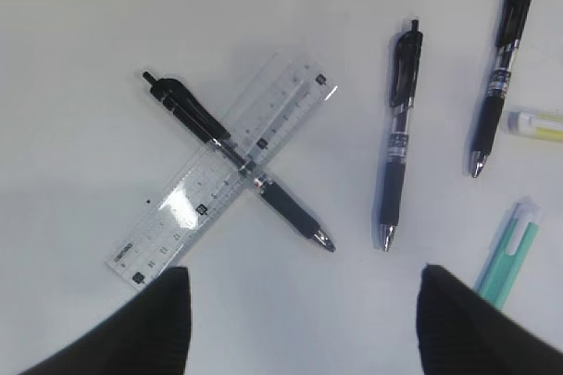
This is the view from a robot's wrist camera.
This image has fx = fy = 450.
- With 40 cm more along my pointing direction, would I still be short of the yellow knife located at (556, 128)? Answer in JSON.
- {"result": false}
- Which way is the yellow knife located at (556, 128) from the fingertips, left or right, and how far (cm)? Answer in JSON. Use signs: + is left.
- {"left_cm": -16.5}
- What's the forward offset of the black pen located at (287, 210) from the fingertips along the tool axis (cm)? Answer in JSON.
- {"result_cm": 13.7}
